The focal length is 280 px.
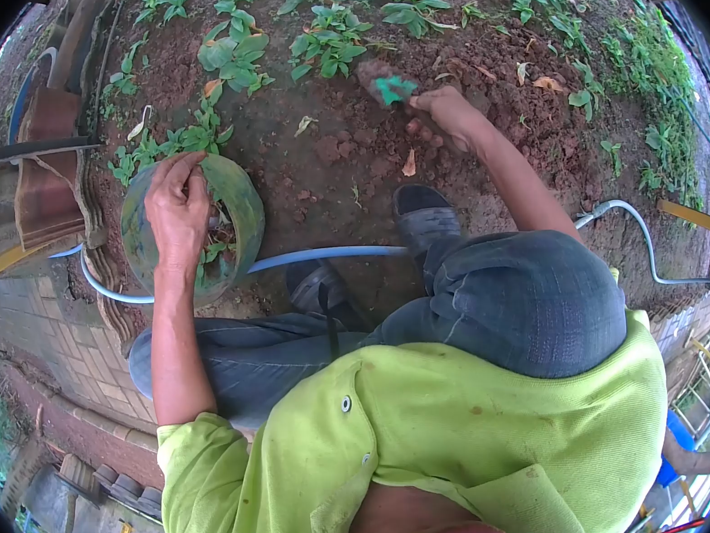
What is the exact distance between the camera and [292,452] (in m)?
0.184

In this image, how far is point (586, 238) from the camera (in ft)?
1.666

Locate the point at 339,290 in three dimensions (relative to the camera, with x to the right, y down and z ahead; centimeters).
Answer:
(-2.8, 4.3, 49.9)

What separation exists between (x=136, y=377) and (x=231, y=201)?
0.267 meters

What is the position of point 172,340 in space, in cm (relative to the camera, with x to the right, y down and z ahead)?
(-18.9, 7.5, 23.5)

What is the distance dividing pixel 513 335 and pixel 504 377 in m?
0.022

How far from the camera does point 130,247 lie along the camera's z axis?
1.151 feet

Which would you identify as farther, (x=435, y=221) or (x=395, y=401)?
(x=435, y=221)

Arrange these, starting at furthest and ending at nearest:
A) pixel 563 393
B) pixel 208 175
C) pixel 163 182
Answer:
pixel 208 175 → pixel 163 182 → pixel 563 393

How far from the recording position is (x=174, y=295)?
238 mm

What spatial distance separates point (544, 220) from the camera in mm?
262

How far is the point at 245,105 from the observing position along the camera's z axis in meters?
0.402

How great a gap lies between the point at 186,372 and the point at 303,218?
324mm

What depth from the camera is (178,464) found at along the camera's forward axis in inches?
6.80

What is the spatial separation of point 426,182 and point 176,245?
0.396 metres

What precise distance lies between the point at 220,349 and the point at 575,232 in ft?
1.523

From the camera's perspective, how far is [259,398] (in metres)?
0.317

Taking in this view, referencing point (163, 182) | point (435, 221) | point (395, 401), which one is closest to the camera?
point (395, 401)

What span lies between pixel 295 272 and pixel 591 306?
1.536 ft

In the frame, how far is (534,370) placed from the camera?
10.4 cm

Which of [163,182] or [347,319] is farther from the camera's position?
[347,319]

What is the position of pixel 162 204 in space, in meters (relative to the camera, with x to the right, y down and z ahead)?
(-0.182, -0.060, 0.212)

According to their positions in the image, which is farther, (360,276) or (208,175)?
(360,276)
